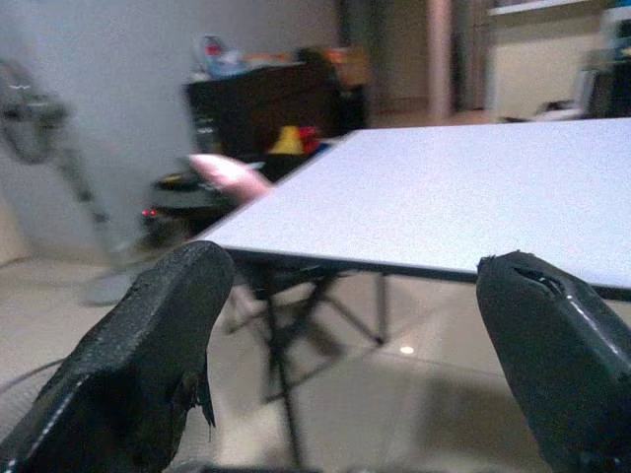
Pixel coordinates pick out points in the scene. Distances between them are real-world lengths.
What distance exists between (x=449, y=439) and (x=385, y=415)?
146mm

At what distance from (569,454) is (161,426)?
7.0 cm

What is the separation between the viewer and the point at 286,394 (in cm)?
73.4

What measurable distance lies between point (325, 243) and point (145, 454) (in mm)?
443

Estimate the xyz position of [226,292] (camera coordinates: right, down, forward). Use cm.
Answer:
(-2.3, 1.3, 9.7)

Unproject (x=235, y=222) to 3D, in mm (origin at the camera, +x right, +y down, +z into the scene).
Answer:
(-132, -24, 626)

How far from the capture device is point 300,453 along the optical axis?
80.4 centimetres

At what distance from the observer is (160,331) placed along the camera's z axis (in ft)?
0.219

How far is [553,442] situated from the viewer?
0.075 m

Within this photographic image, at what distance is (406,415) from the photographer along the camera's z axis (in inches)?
36.79

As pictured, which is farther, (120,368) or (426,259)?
(426,259)

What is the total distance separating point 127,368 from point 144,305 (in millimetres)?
13

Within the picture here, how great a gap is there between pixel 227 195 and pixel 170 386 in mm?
923

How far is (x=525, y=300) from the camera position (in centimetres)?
7.7

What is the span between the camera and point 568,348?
0.236ft

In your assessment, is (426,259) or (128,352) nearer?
(128,352)

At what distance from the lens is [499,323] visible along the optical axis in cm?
8.6

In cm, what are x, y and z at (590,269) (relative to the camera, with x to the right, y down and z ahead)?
(25.4, 3.0, 37.6)

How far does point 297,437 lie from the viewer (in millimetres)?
783

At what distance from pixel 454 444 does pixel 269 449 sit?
1.331ft
